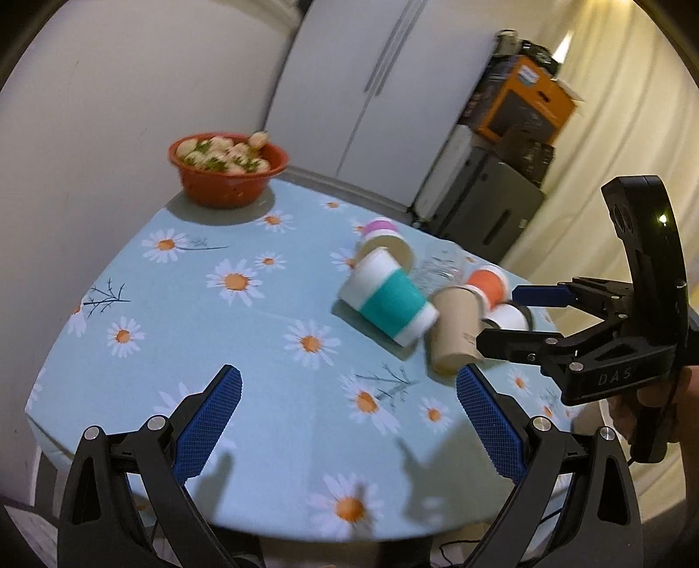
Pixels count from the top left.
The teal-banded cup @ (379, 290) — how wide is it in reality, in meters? 0.06 m.
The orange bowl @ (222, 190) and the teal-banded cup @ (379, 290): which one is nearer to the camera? The teal-banded cup.
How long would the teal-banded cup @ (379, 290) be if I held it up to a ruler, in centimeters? 10 cm.
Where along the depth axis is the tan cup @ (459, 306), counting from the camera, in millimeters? 287 mm.
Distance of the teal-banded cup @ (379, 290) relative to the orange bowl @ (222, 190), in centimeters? 24 cm.
